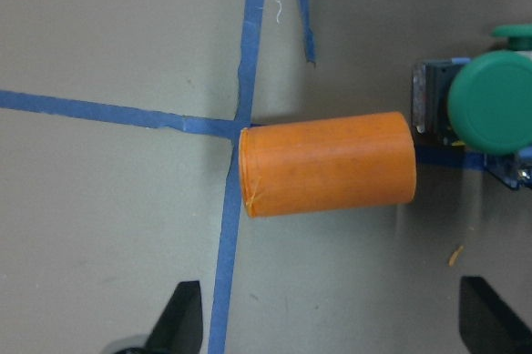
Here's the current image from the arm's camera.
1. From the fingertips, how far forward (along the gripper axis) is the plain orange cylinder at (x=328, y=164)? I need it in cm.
~4 cm
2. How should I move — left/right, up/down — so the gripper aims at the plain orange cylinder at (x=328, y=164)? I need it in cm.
Right by 0 cm, up by 4 cm
